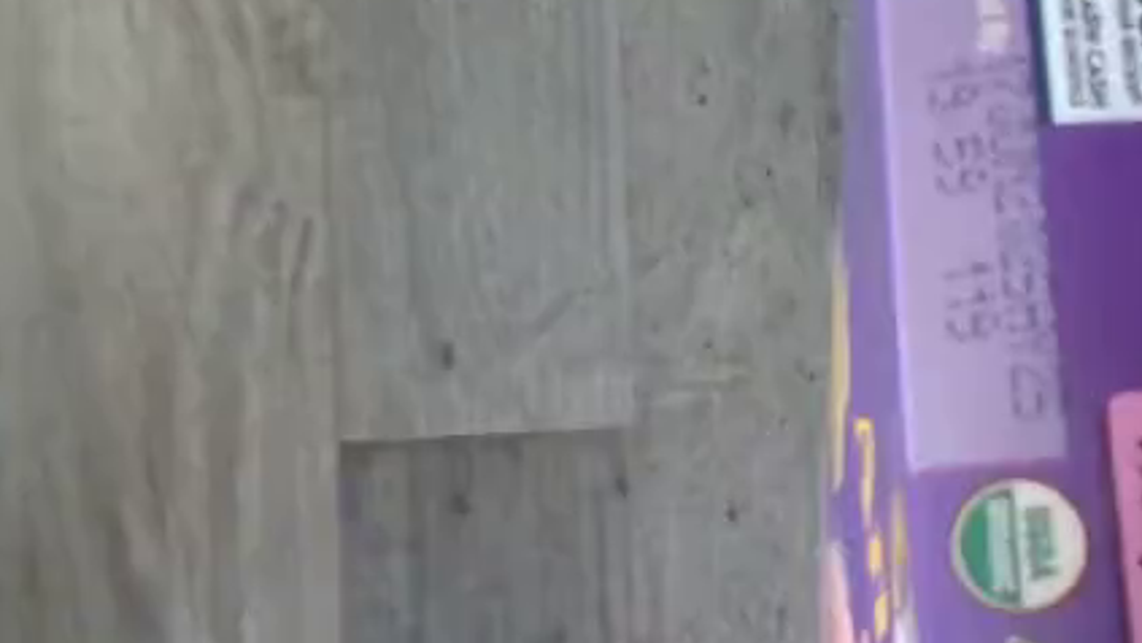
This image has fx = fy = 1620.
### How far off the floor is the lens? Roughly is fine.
18 inches.

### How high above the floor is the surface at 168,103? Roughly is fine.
0 inches.

